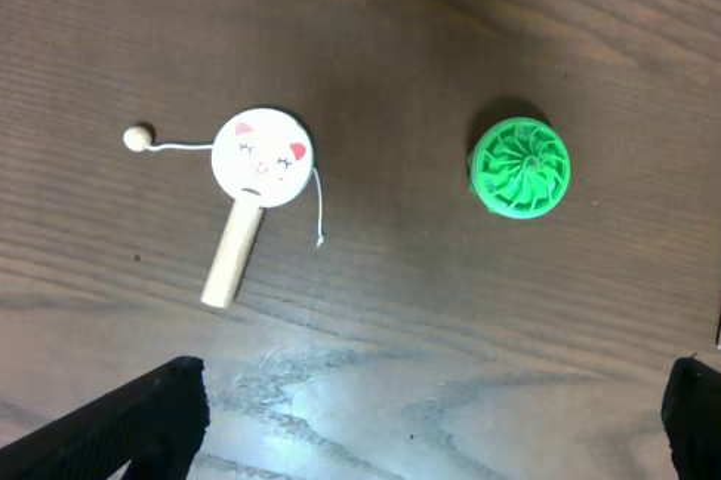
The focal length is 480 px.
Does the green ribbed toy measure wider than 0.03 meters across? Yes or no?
yes
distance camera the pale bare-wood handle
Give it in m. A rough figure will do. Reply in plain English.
The camera's distance to the pale bare-wood handle comes out to 0.24 meters.
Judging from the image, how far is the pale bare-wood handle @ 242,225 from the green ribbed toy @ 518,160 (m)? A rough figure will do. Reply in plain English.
The 3D distance between the pale bare-wood handle @ 242,225 and the green ribbed toy @ 518,160 comes to 0.14 meters.
